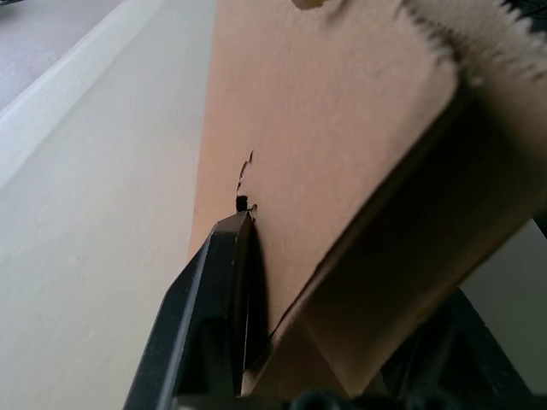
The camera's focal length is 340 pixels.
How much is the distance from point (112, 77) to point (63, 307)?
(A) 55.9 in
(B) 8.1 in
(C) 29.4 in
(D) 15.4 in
B
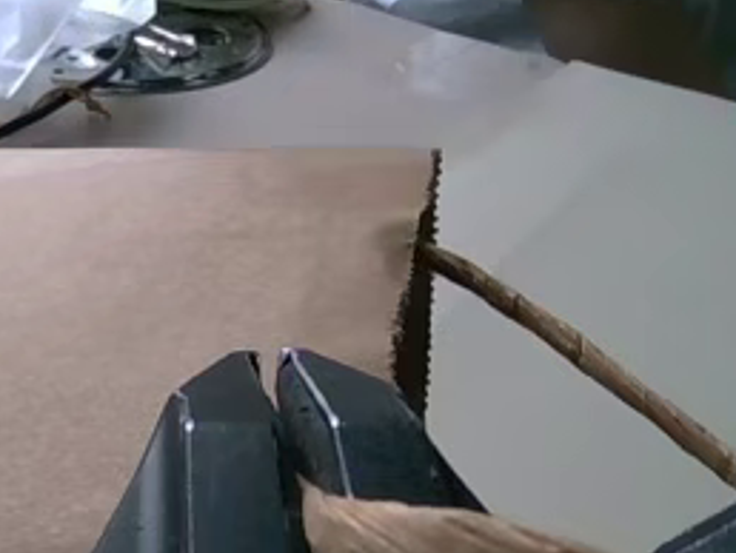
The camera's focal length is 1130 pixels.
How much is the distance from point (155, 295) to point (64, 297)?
0.5 in.
